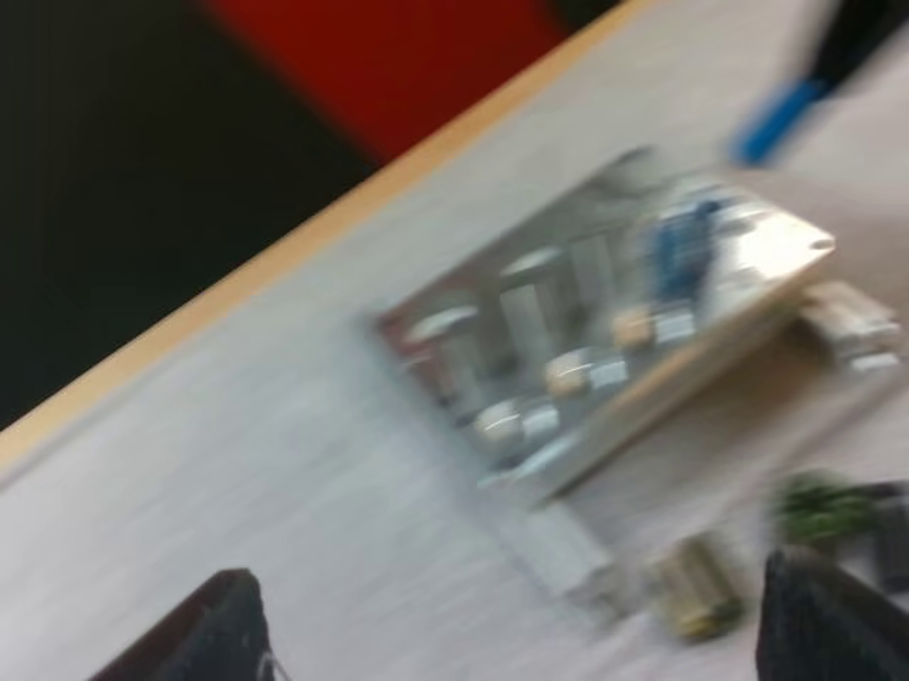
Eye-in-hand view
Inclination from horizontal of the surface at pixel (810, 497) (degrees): 4
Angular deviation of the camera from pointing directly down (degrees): 46
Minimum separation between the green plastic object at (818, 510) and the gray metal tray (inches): 3.4
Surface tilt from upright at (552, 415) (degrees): 87
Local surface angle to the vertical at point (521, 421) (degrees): 86
